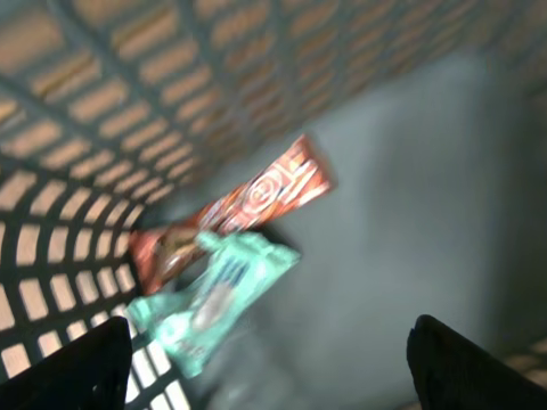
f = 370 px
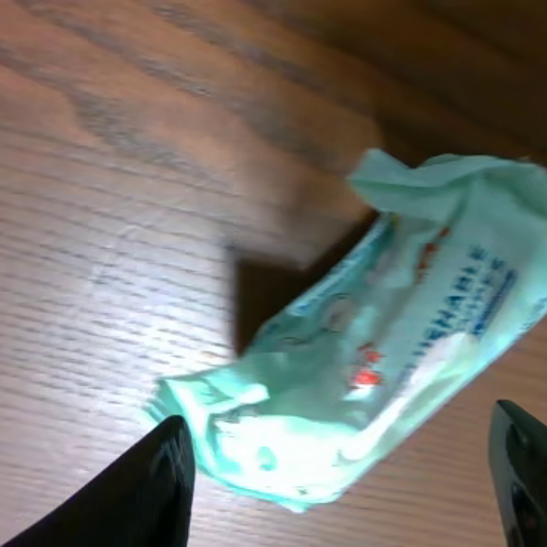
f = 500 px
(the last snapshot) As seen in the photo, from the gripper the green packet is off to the right.
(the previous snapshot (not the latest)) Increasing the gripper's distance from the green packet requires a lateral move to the right.
